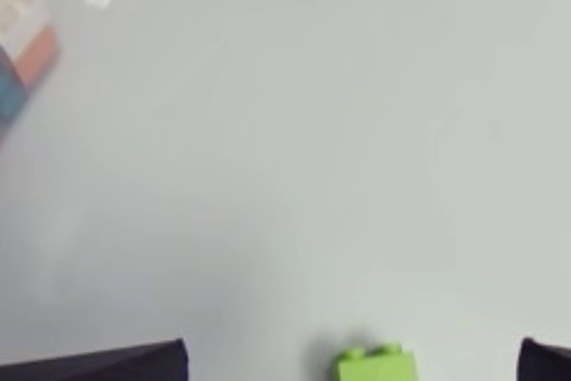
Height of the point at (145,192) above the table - 0.0 cm
